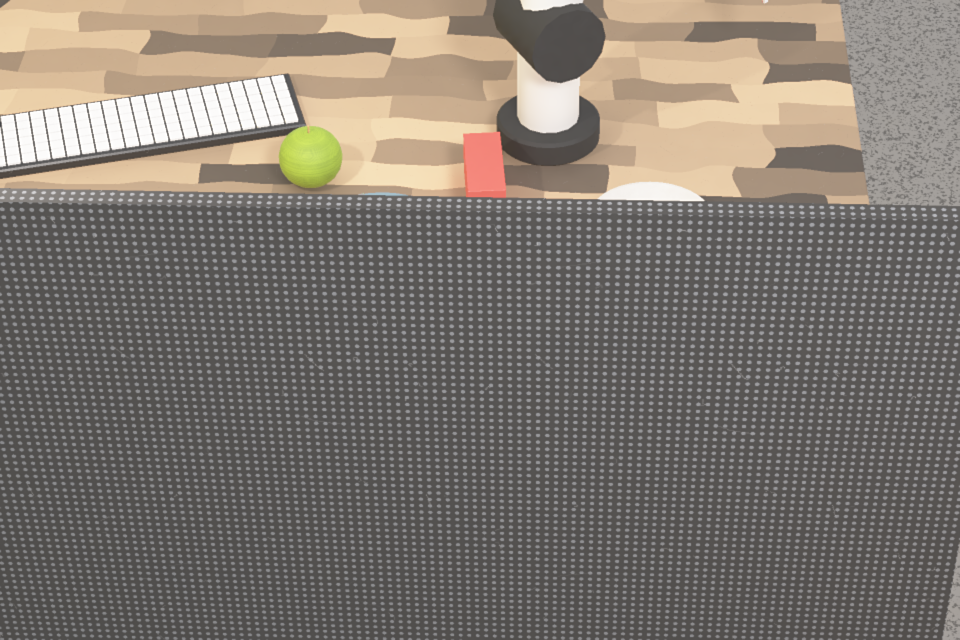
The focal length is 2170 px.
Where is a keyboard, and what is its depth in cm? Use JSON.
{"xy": [148, 125], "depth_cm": 283.9}
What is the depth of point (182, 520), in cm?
210.8
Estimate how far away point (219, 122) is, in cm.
284.2
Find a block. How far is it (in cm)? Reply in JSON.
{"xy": [483, 165], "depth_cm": 268.7}
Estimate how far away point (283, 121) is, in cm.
284.2
